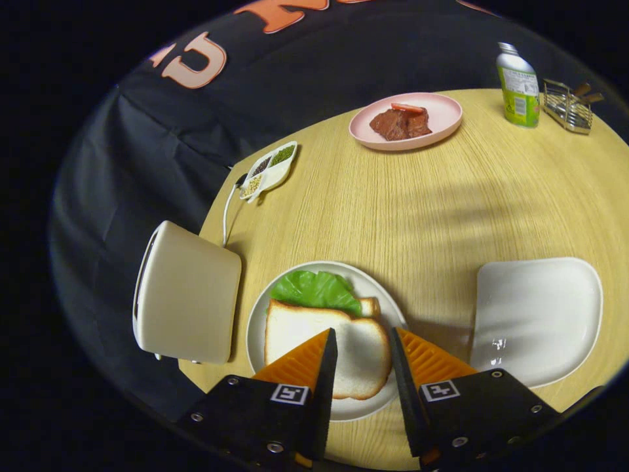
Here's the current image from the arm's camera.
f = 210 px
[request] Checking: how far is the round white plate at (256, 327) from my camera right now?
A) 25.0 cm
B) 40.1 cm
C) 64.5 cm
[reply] A) 25.0 cm
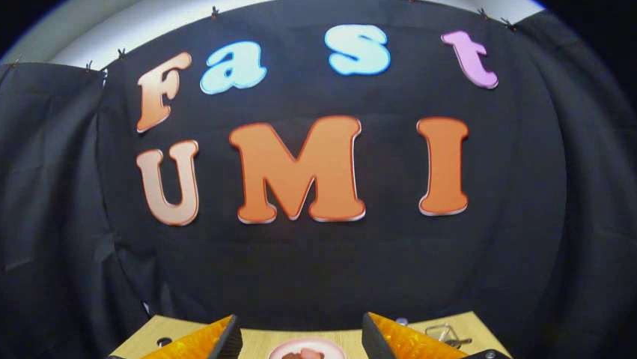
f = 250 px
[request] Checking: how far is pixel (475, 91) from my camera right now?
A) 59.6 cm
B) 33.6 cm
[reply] A) 59.6 cm
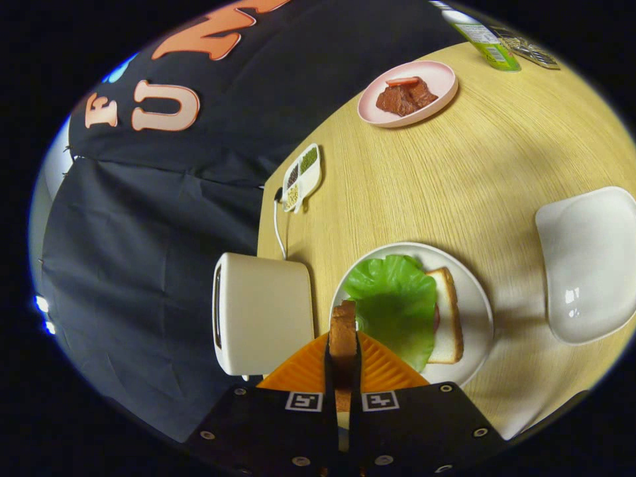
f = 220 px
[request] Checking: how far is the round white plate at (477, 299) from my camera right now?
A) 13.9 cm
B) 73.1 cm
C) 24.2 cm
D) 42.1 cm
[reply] A) 13.9 cm
